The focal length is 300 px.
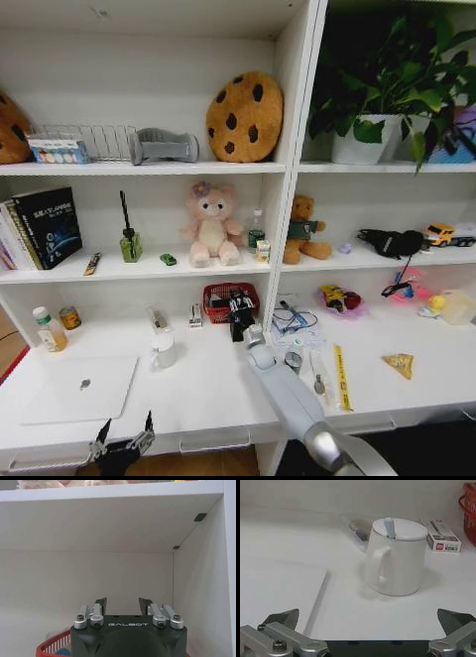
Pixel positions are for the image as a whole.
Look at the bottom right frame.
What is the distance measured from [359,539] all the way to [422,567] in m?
0.20

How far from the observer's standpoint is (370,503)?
2.500 ft

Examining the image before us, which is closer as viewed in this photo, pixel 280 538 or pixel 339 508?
pixel 280 538

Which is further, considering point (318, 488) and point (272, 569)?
point (318, 488)

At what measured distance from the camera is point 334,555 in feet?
1.84

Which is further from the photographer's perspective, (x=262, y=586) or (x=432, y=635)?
(x=262, y=586)

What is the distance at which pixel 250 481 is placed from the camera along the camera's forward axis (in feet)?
2.47

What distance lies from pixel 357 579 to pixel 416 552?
0.11 metres

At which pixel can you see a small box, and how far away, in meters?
(442, 537), 0.624 meters

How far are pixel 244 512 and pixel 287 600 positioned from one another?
1.395 ft

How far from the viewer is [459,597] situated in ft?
1.54

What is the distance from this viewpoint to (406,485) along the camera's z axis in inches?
28.96

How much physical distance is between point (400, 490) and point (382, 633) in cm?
46.7

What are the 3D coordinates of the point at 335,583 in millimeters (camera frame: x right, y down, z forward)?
(-36, 23, 472)

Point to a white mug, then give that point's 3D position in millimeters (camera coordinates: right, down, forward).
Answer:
(397,557), at (57, -15, 424)

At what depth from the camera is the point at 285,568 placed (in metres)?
0.48

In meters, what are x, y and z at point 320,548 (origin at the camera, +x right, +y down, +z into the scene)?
(-0.074, -0.039, 0.582)

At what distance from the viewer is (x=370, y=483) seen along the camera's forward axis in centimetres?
73.9

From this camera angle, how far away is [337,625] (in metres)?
0.39
